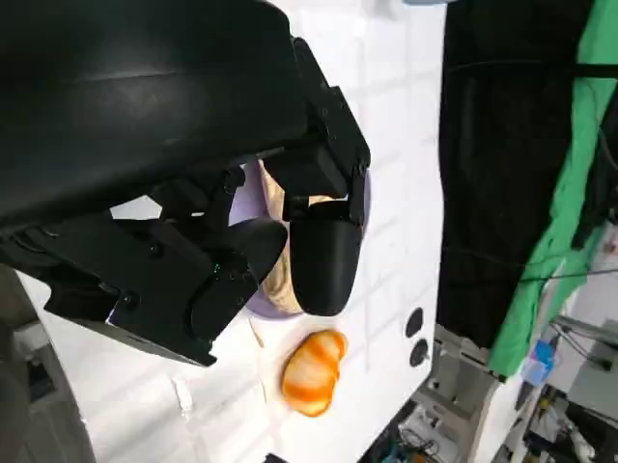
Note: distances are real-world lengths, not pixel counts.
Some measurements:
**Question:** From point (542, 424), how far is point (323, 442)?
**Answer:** Around 227.2 centimeters.

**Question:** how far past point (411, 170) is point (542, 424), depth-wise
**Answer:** Looks like 166.6 centimeters.

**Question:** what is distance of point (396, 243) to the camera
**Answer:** Approximately 54.1 centimeters.

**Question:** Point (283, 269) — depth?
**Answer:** It's 32.9 centimeters away.

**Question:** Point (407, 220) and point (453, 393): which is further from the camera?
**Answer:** Point (453, 393) lies farther out.

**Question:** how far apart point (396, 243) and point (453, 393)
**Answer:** They're about 185.8 centimeters apart.

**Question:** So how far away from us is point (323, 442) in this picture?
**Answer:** Point (323, 442) sits about 53.1 centimeters away.

